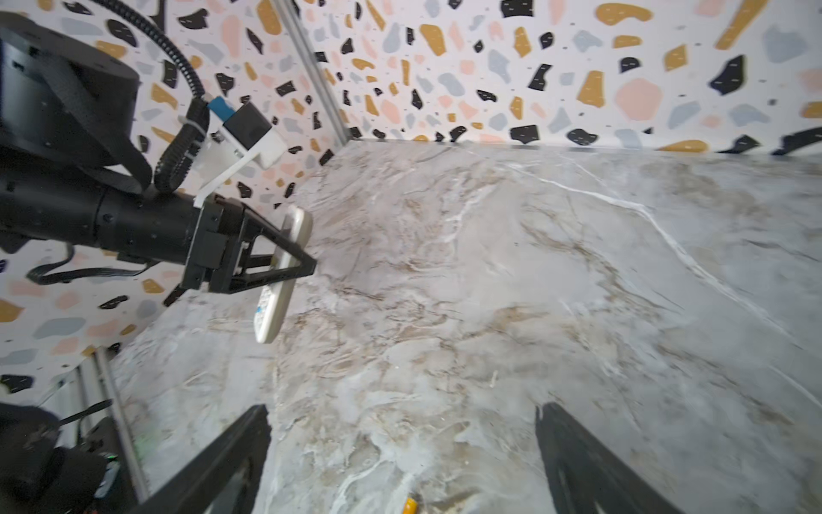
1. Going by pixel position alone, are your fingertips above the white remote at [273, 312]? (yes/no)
no
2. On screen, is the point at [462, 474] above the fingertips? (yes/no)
no
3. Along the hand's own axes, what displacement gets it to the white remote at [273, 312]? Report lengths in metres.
0.125m to the left, 0.086m down, 0.168m forward
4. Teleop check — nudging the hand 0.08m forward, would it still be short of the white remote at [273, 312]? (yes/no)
yes
